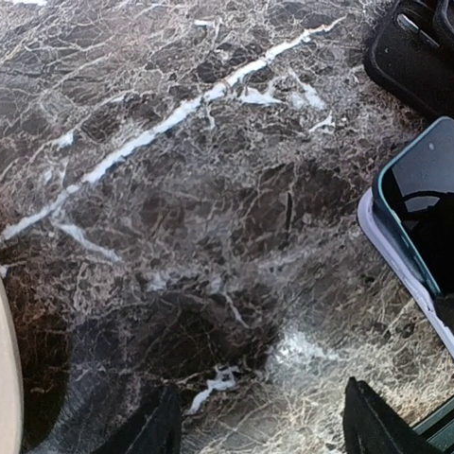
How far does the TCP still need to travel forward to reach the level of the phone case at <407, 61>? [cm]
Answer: 12.8
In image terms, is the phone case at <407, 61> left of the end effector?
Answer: No
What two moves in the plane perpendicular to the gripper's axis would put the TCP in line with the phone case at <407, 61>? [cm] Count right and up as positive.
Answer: [8.8, 11.3]
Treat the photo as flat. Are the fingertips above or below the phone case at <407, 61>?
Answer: Below
